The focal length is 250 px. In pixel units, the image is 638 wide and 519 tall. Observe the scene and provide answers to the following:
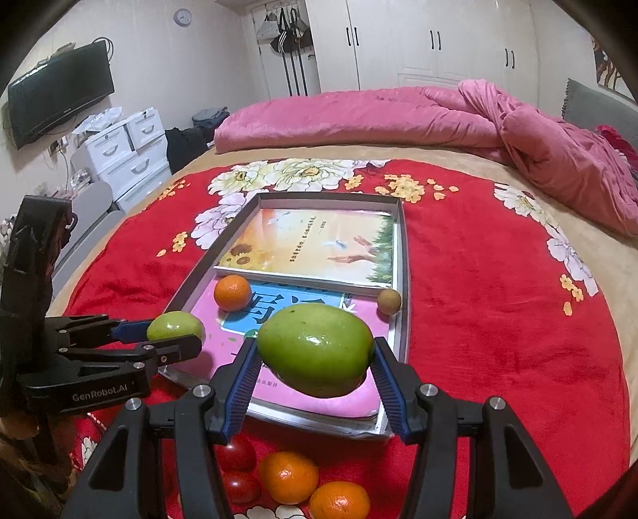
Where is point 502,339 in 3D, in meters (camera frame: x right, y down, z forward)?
(0.179, 0.058, 0.181)

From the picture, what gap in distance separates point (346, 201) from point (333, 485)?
0.340 metres

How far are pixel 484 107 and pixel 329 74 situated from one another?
2.104m

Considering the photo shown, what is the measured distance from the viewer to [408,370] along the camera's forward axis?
0.282 ft

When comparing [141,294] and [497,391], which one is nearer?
[497,391]

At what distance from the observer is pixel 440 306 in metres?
0.216

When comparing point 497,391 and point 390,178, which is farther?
point 390,178

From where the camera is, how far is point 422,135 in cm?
54.1

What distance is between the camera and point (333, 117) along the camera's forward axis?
598 millimetres

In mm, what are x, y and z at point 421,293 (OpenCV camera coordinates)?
(107, 14, 233)

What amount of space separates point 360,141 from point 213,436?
710 mm

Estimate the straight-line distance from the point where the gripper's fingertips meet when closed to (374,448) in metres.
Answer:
0.098

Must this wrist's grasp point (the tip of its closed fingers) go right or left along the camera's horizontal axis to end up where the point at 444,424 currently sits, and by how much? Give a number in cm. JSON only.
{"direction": "right", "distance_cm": 3.6}

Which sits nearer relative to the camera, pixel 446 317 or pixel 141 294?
pixel 446 317

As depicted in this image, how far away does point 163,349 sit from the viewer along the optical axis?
138 millimetres

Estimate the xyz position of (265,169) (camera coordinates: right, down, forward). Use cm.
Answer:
(-11.0, -23.5, 48.1)

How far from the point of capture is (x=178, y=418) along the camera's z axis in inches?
2.23

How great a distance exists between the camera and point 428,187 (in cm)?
36.1

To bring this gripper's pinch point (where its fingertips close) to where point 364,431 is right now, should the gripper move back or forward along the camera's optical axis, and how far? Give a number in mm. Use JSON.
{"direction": "forward", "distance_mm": 19}

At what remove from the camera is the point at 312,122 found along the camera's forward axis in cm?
61.1

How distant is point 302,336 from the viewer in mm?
95

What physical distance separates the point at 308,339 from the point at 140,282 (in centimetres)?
33.5

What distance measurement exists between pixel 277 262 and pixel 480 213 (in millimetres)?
303

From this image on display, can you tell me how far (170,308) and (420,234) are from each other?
31.0 cm

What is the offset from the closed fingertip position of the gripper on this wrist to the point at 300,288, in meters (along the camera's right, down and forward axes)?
(-0.018, -0.027, 0.130)

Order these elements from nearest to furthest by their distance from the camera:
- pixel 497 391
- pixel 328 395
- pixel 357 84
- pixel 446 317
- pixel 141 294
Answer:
pixel 328 395
pixel 497 391
pixel 446 317
pixel 141 294
pixel 357 84

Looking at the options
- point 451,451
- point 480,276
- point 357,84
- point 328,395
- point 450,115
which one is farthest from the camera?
point 357,84
